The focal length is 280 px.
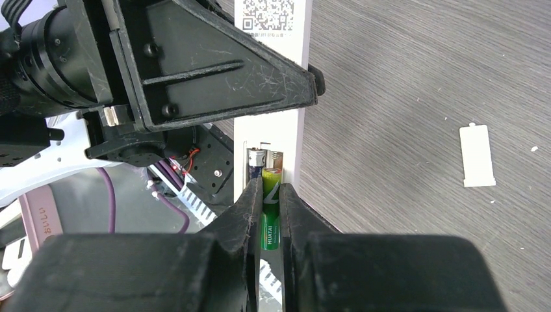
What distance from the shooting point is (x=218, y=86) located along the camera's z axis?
0.138 m

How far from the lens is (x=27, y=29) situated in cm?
15.3

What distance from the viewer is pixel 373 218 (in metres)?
0.326

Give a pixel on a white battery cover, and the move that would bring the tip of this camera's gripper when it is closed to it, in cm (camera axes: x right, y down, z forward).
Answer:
[475,156], offset (20.6, -1.7, 13.5)

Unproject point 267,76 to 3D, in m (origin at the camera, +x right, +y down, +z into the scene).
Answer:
(-0.005, -0.038, 0.131)

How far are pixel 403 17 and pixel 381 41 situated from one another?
33mm

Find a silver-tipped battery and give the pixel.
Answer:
[256, 158]

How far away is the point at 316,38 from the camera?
35.5cm

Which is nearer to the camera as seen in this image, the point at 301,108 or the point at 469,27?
the point at 301,108

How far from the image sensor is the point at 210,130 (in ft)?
1.367

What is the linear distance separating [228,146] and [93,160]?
164 mm

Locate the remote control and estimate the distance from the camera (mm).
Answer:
[268, 123], 147 mm

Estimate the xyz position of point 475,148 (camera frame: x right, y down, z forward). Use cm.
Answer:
(20.3, -0.9, 28.5)

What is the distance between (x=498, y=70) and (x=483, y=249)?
0.181 metres

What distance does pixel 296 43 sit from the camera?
0.132 meters

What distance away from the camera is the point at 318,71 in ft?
0.500

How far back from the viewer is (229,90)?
0.137 metres

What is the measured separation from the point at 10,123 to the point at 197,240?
0.236 metres

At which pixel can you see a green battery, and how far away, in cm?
(271, 211), 13.5 cm
